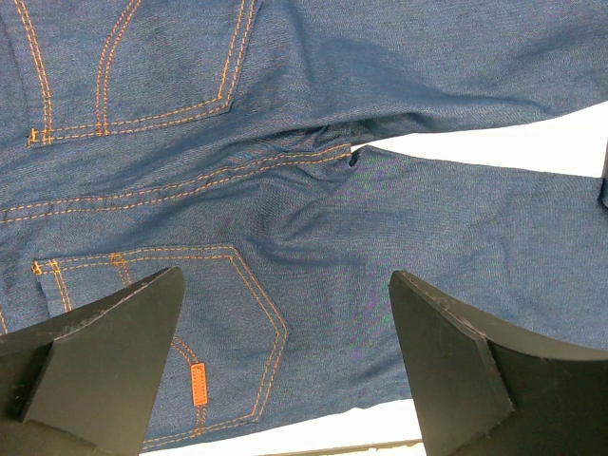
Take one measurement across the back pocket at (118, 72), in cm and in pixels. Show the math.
Actual span ~ 13.9 cm
Edges: (22, 72), (238, 72)
Apparent span = 238 - 22 = 216 px
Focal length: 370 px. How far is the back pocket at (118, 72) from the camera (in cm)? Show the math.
Distance = focal length * actual span / apparent span = 370 * 13.9 / 216 = 23.8 cm
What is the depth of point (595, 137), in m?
0.327
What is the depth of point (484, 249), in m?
0.317
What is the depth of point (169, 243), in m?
0.269
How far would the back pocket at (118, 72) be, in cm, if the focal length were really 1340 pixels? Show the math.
Distance = focal length * actual span / apparent span = 1340 * 13.9 / 216 = 86.2 cm
